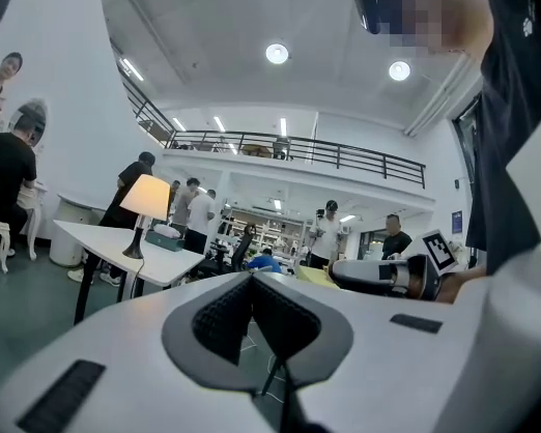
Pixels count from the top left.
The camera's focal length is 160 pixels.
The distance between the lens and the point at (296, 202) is 4.62m.
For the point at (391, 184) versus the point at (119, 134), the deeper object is the point at (391, 184).
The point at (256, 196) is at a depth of 4.64m.
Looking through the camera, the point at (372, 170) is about 3.61m away.
